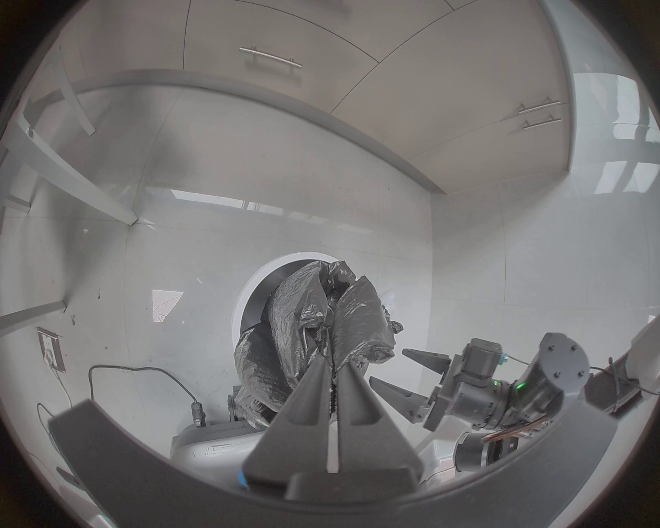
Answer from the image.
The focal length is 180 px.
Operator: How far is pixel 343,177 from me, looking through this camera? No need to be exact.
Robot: Somewhere near 0.61 m.
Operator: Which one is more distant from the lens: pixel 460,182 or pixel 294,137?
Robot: Pixel 460,182 is the farther one.
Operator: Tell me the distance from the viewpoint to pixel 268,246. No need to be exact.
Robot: Roughly 0.47 m from the viewpoint.
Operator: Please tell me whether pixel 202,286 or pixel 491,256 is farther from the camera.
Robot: Pixel 491,256 sits farther back.
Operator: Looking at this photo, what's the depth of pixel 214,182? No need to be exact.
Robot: Approximately 0.39 m.
